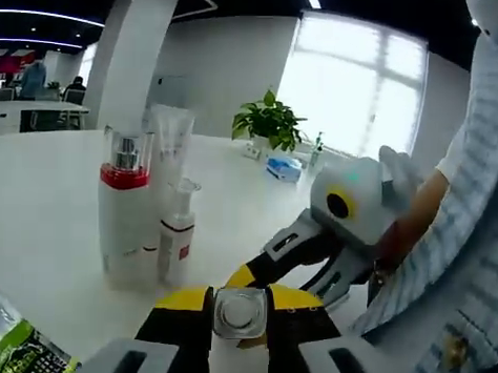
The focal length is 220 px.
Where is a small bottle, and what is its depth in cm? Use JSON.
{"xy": [177, 224], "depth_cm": 20.4}
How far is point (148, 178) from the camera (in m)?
0.193
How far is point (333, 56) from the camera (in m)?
2.038
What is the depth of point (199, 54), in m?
2.717
